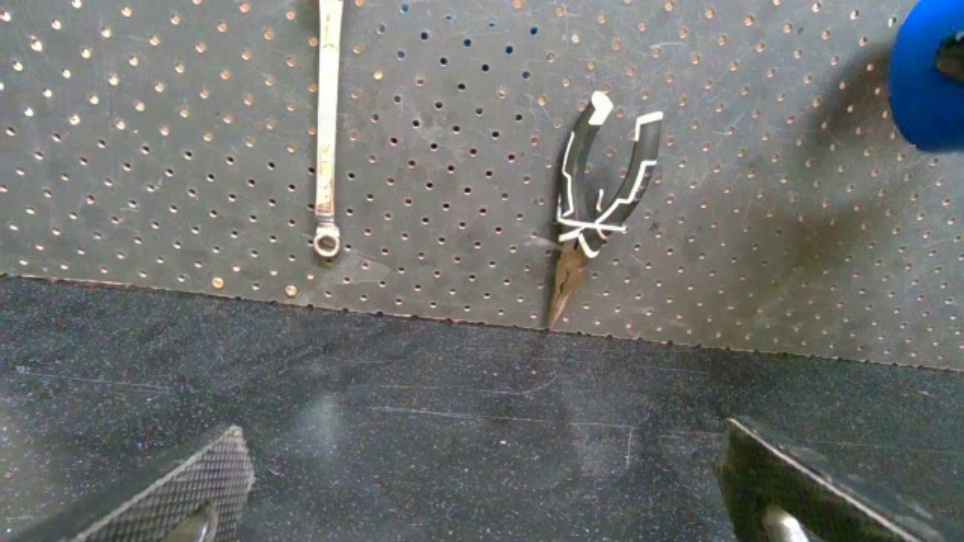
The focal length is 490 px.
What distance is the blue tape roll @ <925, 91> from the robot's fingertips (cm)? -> From the end effector fingertips to the blue tape roll @ <925, 91> it is 33.9 centimeters.
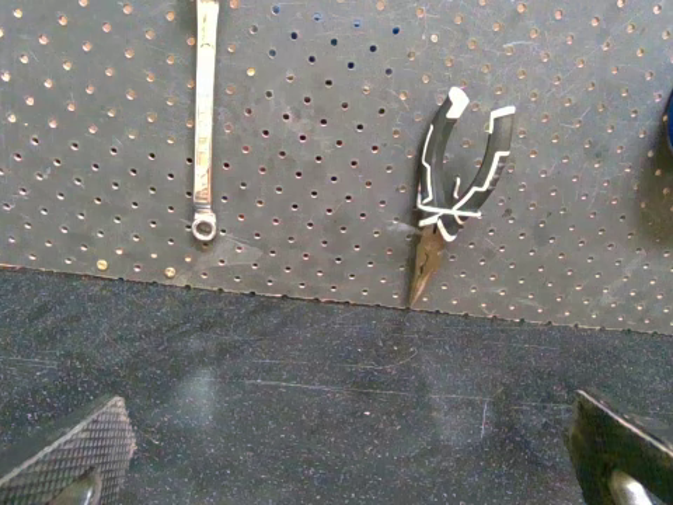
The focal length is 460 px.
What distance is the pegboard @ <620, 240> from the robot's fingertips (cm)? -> From the end effector fingertips to the pegboard @ <620, 240> it is 35.6 centimeters.
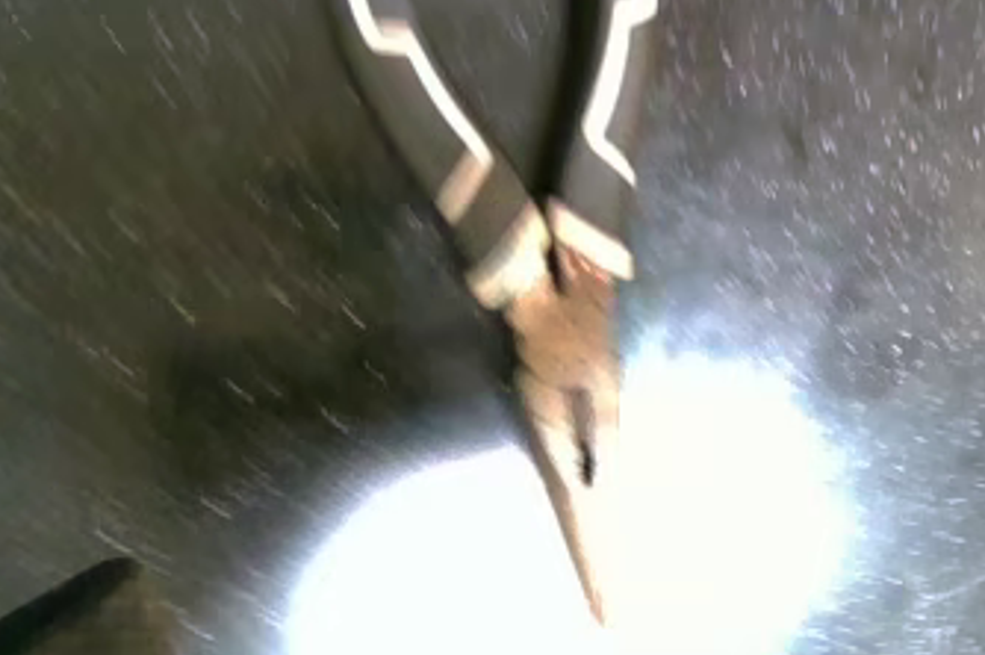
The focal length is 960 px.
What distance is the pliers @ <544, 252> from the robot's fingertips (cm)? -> From the end effector fingertips to the pliers @ <544, 252> it is 8.6 centimeters.
